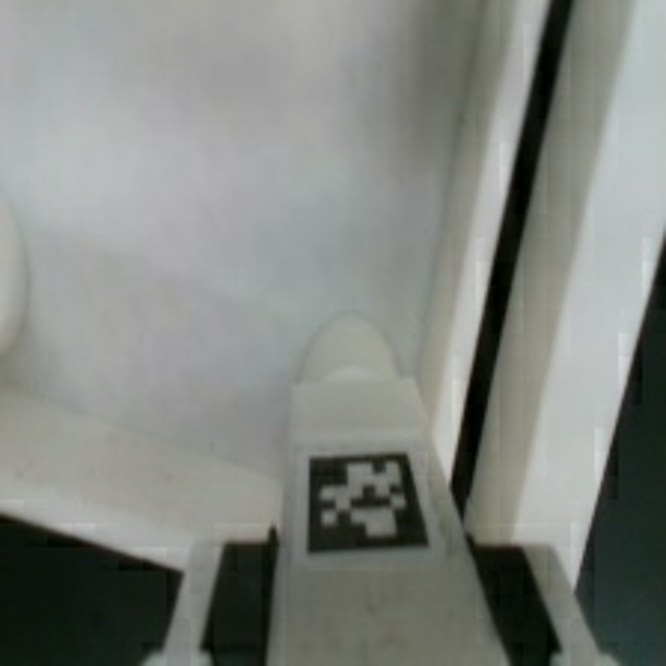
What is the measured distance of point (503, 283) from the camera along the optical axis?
14.1 centimetres

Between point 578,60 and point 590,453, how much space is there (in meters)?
0.06

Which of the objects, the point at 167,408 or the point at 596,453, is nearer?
the point at 596,453

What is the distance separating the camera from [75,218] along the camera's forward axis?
0.14m

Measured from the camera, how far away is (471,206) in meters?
0.13

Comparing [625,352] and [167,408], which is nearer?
[625,352]

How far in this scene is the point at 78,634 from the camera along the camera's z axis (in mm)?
161

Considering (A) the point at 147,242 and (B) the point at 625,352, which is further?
(A) the point at 147,242

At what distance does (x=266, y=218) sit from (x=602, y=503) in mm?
121

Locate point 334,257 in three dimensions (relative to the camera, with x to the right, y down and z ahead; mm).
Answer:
(-1, -12, 139)

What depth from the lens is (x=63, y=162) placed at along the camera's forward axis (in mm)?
133

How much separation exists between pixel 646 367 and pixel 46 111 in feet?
0.60

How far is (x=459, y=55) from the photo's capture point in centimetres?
13.0

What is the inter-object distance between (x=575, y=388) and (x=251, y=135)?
94 millimetres

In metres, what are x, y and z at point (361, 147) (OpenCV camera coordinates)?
(0.007, -0.029, 0.134)

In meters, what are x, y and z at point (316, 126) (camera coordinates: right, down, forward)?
(-0.006, -0.032, 0.133)

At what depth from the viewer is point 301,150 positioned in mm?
134

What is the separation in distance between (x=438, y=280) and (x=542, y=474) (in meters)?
0.04

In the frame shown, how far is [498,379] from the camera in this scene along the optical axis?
13.4 cm

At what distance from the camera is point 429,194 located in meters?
0.14

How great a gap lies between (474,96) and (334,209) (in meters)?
0.04
